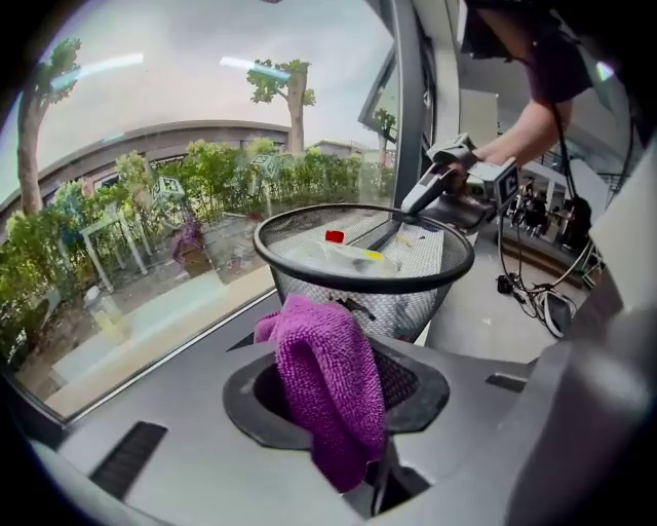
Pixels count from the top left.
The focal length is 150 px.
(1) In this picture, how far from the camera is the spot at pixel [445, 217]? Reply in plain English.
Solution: The spot at pixel [445, 217] has a depth from the camera of 20 centimetres.
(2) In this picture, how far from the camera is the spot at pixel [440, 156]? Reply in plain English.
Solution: The spot at pixel [440, 156] has a depth from the camera of 18 centimetres.
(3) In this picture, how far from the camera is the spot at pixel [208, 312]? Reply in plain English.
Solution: The spot at pixel [208, 312] has a depth from the camera of 29 centimetres.
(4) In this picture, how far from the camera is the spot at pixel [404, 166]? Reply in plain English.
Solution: The spot at pixel [404, 166] has a depth from the camera of 74 centimetres.
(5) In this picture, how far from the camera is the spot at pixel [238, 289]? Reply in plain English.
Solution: The spot at pixel [238, 289] has a depth from the camera of 36 centimetres.
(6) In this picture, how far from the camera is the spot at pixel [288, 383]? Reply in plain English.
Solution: The spot at pixel [288, 383] has a depth from the camera of 7 centimetres.
